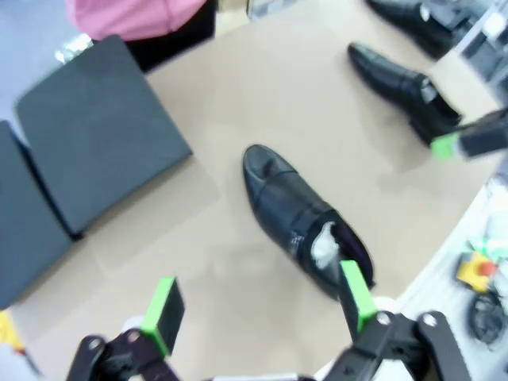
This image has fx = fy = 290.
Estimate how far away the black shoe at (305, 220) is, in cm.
39.6
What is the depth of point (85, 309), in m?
0.38
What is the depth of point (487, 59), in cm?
181.1
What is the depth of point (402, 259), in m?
0.44
